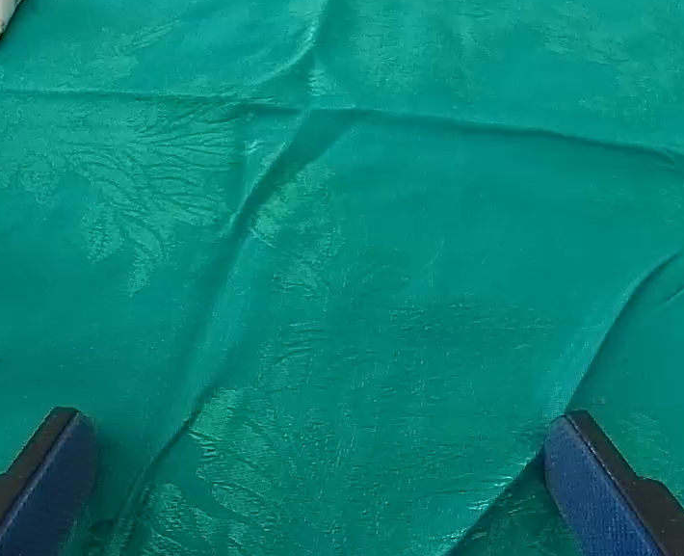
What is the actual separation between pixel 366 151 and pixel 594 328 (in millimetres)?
79

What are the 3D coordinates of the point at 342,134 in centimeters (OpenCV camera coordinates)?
(0.0, -4.2, 16.7)

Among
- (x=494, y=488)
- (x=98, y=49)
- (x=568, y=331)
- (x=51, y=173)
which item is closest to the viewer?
(x=494, y=488)

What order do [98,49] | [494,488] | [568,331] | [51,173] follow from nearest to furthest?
[494,488]
[568,331]
[51,173]
[98,49]

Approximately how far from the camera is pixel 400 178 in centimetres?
15.8

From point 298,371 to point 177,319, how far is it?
0.031m

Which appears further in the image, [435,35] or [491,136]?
[435,35]

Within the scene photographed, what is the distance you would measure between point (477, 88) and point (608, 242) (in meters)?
0.068

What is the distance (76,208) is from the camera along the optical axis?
0.150 m

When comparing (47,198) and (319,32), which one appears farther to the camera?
(319,32)

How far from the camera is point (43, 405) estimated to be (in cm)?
11.8

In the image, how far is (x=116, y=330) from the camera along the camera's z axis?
12.9 cm

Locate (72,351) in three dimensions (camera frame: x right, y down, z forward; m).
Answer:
(-0.062, 0.018, 0.126)

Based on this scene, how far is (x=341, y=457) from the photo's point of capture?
0.116 meters

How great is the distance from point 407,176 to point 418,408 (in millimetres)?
66

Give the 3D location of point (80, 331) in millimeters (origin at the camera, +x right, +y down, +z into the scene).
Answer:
(-61, 13, 129)

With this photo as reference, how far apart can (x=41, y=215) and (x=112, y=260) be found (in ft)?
0.097

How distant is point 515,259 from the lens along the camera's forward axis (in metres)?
0.143

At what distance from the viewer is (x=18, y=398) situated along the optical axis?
118 mm

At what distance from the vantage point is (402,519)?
108 mm

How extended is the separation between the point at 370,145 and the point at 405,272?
0.146 feet

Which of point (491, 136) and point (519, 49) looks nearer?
point (491, 136)

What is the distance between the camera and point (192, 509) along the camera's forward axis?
108 mm
